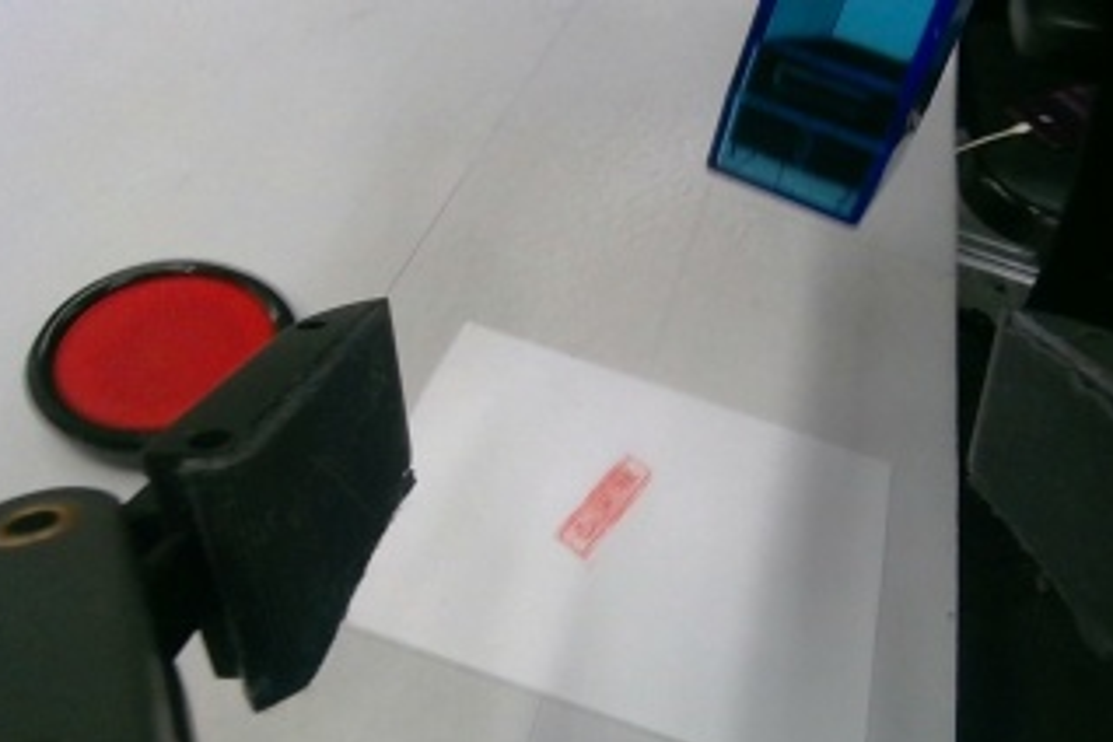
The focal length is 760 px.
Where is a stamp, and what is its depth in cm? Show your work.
Location: (834, 92)
Opposite edges: (744, 53), (918, 118)
Apparent size = √((918 - 744)² + (118 - 53)²) = 186 px
True size ≈ 3.0 cm
Depth = focal length × true size / apparent size = 760 × 3.0 / 186 = 12.3 cm
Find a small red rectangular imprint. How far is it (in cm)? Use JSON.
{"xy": [600, 509], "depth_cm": 22.1}
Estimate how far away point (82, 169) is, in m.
0.260
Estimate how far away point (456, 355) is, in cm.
24.3
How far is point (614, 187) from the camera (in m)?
0.303
